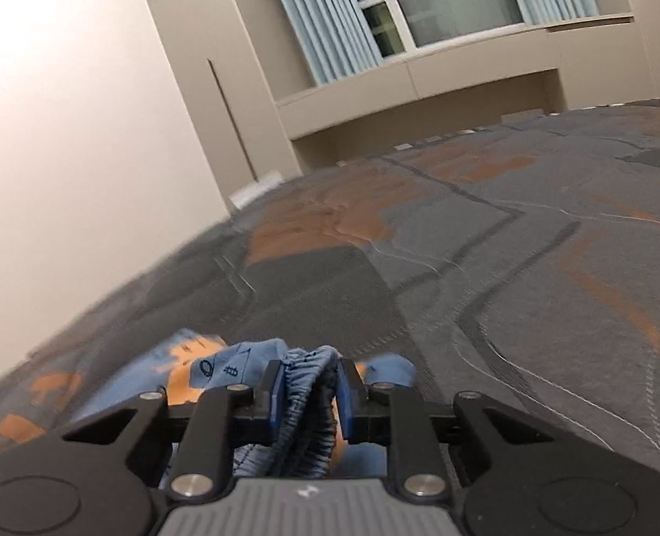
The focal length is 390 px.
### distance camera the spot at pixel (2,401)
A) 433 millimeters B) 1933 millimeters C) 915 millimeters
A) 433 millimeters

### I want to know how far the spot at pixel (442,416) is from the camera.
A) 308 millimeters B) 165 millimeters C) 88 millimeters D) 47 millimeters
C) 88 millimeters

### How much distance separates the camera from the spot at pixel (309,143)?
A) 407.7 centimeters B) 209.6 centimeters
B) 209.6 centimeters

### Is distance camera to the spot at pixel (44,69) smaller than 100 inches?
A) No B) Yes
B) Yes

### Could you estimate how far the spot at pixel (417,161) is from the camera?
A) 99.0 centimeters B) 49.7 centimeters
A) 99.0 centimeters

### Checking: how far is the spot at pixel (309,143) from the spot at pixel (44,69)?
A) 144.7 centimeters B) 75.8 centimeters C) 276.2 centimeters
A) 144.7 centimeters

